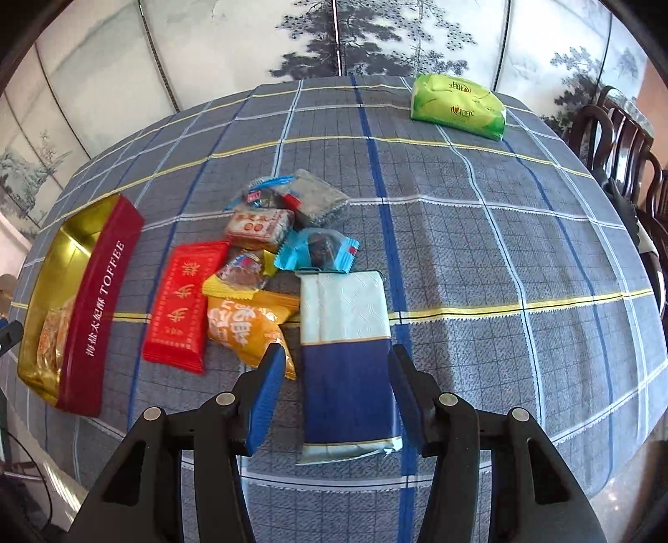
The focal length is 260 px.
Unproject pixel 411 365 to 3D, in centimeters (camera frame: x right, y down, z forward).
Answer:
(3.1, 3.3, 9.6)

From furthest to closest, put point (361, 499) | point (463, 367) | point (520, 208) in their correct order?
1. point (520, 208)
2. point (463, 367)
3. point (361, 499)

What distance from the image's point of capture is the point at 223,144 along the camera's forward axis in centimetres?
29.5

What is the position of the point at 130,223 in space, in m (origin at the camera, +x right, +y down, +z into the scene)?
(-0.227, -0.067, 0.214)

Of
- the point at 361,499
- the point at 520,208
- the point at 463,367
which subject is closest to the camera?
the point at 361,499

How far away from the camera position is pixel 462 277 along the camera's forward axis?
17.7 cm

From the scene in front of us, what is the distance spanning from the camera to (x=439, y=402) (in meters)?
0.074

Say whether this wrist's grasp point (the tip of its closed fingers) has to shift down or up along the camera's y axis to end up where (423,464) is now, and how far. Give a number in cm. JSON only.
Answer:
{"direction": "down", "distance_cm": 7.3}

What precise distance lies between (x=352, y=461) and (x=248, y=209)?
7.67 inches

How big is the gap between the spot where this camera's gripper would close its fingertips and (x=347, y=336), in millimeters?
21

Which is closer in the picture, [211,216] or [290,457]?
[290,457]

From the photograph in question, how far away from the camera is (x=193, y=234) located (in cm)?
21.8

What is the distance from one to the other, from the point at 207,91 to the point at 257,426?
81.3 centimetres

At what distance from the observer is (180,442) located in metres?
0.060

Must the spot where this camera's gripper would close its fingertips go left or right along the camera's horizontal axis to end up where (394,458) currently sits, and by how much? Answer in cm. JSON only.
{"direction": "right", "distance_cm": 3.5}

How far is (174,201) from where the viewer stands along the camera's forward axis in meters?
0.247

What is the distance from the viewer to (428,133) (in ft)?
0.895

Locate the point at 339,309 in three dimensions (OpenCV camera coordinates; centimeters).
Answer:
(0.3, 1.6, 15.6)

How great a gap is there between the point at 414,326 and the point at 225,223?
0.185 meters

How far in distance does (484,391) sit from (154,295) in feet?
0.893

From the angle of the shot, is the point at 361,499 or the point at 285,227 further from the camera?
the point at 285,227

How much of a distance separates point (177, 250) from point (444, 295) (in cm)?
22.2

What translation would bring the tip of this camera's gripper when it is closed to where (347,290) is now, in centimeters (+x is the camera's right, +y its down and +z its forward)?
(0.7, -3.2, 3.3)

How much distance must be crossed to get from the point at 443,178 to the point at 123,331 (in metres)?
0.346

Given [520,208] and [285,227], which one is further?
[520,208]

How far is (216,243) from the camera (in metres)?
0.200

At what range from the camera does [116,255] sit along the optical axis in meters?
0.192
